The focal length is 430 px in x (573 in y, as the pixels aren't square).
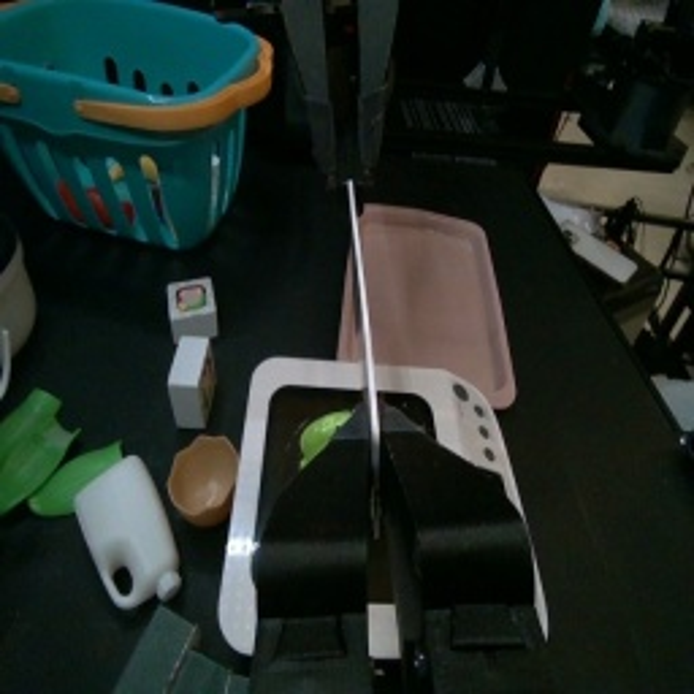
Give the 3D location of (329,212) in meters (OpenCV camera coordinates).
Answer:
(-0.021, -0.114, 0.468)

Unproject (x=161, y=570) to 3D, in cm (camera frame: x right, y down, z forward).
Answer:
(-9.9, 8.8, 22.4)

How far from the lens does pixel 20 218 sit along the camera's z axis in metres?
0.408

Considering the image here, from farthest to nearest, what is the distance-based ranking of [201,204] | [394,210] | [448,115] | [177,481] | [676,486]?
1. [448,115]
2. [394,210]
3. [201,204]
4. [676,486]
5. [177,481]

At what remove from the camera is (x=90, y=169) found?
0.346 m

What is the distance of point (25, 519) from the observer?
247mm

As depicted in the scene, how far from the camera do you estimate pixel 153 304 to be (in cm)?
36.0

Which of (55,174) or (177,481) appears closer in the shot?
(177,481)

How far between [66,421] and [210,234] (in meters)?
0.184

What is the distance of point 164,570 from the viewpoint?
0.224 metres

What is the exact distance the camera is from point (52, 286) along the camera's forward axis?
36.1cm

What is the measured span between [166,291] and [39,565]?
189 millimetres

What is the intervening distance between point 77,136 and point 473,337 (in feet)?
1.116

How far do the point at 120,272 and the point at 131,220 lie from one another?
0.121 feet

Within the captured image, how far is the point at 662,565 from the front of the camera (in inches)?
10.71

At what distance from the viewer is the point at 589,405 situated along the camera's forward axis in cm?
34.5

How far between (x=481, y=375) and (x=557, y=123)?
1.659 feet

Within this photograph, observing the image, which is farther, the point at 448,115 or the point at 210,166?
the point at 448,115

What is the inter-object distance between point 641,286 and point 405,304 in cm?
54.5

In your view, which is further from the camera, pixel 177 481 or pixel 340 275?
pixel 340 275

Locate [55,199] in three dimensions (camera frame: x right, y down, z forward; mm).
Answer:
(-267, -103, 383)

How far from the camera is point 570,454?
0.315m

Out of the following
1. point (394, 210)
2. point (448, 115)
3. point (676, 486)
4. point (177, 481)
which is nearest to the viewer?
point (177, 481)
